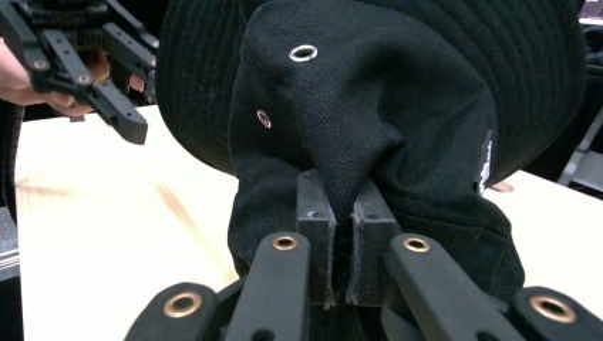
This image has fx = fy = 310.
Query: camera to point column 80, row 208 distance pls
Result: 332 mm or so.
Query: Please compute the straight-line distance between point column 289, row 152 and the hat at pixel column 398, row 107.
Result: roughly 40 mm
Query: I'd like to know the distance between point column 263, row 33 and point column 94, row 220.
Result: About 313 mm.
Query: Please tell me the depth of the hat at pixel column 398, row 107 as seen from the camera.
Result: That's 97 mm.
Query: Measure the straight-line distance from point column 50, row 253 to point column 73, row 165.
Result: Straight line: 174 mm.
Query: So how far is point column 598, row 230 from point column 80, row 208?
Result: That's roughly 574 mm.
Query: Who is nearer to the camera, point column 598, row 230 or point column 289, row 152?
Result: point column 289, row 152
